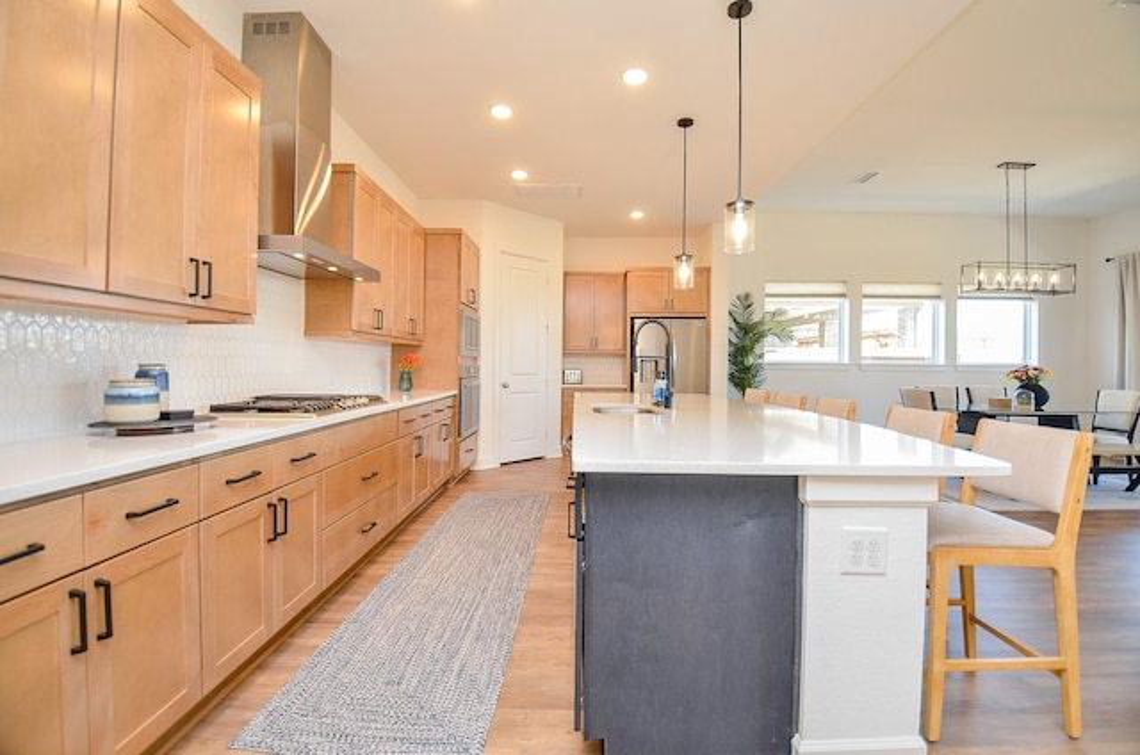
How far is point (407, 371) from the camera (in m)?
4.422
